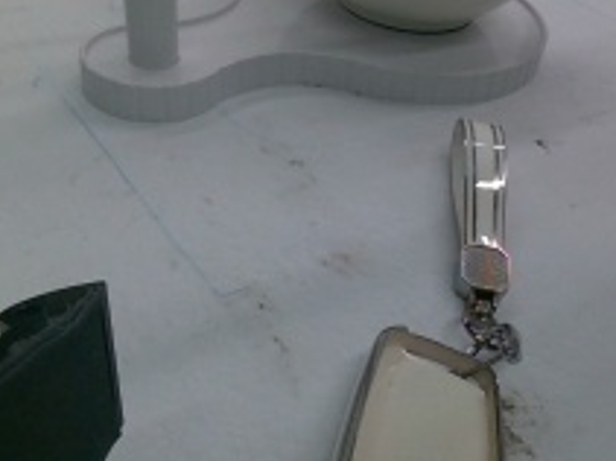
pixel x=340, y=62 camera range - 29.5 cm
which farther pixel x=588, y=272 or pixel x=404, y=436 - Pixel x=588, y=272
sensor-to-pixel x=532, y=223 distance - 24.1 cm
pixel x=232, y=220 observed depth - 22.5 cm
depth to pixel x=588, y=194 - 25.9 cm
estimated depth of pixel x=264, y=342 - 18.6 cm
